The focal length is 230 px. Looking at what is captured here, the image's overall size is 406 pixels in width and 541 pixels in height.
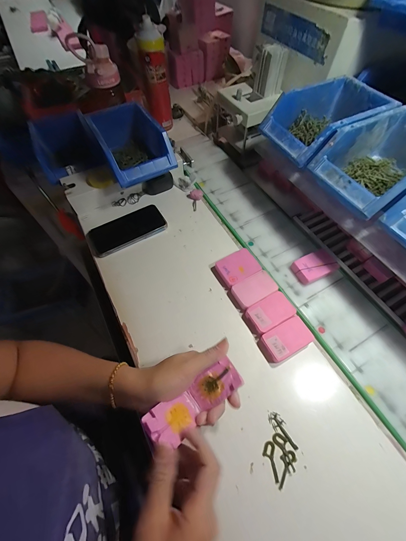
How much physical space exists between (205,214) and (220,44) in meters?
0.652

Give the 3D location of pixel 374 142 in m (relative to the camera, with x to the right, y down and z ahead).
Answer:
(0.284, -0.212, 0.388)

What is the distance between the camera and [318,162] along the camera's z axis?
35.1 cm

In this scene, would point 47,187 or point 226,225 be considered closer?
point 226,225

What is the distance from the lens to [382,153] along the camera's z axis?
417 mm

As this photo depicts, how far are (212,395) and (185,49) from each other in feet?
3.072

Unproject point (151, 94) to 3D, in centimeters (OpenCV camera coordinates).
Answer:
(-13.4, -45.7, 60.9)

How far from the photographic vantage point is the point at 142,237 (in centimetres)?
46.0

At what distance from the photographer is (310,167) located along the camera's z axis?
0.357 metres

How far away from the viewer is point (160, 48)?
525 millimetres

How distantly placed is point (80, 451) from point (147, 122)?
2.004 ft

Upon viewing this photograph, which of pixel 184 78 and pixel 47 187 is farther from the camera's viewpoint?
pixel 184 78

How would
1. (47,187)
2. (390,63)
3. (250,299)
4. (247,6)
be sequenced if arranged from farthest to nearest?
(247,6), (47,187), (390,63), (250,299)

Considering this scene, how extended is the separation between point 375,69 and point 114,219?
58.3 centimetres

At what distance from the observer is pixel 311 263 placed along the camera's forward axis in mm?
407

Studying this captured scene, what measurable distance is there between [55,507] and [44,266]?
4.200ft

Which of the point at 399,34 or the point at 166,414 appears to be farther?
the point at 399,34

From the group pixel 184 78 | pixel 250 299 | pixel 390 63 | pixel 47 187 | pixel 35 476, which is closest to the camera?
pixel 35 476

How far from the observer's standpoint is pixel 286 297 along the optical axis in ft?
1.276

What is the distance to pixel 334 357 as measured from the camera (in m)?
0.349

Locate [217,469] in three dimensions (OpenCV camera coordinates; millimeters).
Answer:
(14, 187, 220)

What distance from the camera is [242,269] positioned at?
0.411 meters

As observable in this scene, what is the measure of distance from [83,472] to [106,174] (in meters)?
0.494
